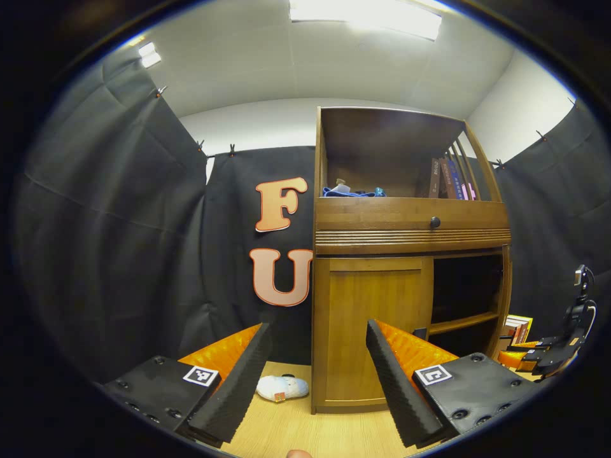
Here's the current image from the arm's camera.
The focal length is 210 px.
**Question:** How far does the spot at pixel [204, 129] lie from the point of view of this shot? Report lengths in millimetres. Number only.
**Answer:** 1875

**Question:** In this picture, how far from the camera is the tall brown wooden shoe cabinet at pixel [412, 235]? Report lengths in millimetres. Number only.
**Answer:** 413

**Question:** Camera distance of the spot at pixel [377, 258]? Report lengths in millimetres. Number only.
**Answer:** 416

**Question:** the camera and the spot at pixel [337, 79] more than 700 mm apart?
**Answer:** yes

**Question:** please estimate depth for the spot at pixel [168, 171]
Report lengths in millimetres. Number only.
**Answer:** 736

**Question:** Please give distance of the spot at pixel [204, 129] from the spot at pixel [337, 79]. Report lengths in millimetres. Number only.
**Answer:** 1594

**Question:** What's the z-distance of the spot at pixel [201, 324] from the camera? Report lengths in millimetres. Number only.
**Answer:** 788

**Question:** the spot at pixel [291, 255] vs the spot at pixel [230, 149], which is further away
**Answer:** spot at pixel [230, 149]

